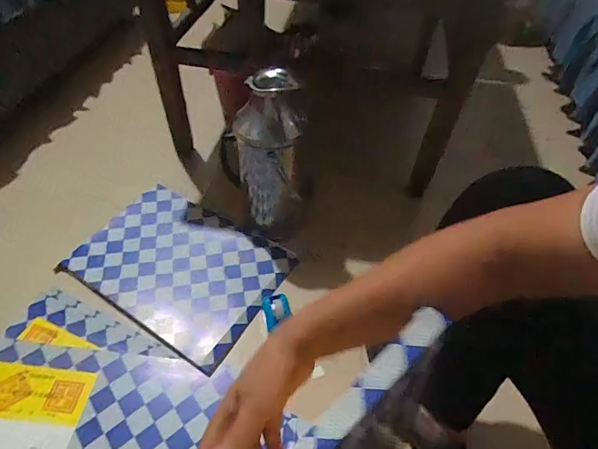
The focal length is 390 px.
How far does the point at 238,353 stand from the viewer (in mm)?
824

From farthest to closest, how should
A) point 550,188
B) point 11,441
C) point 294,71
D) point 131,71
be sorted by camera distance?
point 294,71 > point 131,71 > point 11,441 > point 550,188

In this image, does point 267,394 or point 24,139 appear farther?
point 24,139

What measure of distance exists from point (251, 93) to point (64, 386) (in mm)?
632

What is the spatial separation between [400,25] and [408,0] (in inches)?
6.44

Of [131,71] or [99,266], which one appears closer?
[99,266]

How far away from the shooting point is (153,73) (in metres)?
1.001

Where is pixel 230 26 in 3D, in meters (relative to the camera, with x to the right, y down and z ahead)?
(-0.219, -0.628, 1.234)

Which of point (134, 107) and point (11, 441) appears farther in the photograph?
point (134, 107)

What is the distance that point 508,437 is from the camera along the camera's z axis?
667mm

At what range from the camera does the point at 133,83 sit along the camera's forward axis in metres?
1.052

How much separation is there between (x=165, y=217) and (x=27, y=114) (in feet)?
1.801

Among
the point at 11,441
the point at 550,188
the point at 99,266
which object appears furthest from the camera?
the point at 99,266

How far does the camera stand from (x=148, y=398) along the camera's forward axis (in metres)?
0.693

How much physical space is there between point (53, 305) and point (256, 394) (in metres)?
0.679

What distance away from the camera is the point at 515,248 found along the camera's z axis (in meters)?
0.327

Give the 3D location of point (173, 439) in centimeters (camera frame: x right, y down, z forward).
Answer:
(-21.0, 36.1, 65.2)

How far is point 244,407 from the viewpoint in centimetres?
32.9

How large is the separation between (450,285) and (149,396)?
1.923 ft

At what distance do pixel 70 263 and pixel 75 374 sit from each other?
257 mm

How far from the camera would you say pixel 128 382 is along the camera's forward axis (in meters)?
0.710

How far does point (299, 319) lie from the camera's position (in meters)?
0.374

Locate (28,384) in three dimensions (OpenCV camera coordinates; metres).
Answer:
(-0.488, 0.288, 0.703)
